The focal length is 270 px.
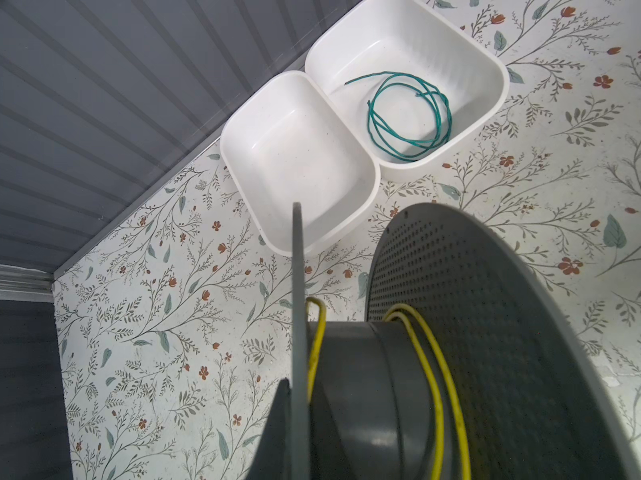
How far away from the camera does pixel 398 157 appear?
0.368 metres

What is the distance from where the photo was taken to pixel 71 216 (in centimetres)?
49.2

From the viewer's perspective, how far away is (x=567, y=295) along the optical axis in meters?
0.297

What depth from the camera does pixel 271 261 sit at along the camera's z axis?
0.397 meters

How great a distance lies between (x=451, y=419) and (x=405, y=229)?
0.086 m

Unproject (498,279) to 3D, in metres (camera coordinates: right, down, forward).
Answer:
(0.054, 0.011, 0.088)

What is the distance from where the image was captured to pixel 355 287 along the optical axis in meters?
0.355

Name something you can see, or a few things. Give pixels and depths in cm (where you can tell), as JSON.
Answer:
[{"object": "empty bin", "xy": [300, 158], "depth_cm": 42.1}, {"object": "white bin", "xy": [392, 41], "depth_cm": 42.1}, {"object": "green cable", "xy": [371, 124]}, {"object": "grey spool", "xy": [496, 332], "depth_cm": 8.9}]

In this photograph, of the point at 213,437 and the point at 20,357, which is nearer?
the point at 213,437

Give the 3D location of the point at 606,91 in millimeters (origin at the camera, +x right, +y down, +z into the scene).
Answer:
(321, -158, 335)

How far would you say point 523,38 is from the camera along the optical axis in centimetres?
37.7

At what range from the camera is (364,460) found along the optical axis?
0.338 feet

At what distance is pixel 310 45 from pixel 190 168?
31.1cm

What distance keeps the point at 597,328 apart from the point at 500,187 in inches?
6.21

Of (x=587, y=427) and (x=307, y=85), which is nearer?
(x=587, y=427)

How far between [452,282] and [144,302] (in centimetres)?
49.8

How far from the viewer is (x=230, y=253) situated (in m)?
0.421

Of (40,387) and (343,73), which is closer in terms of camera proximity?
(343,73)
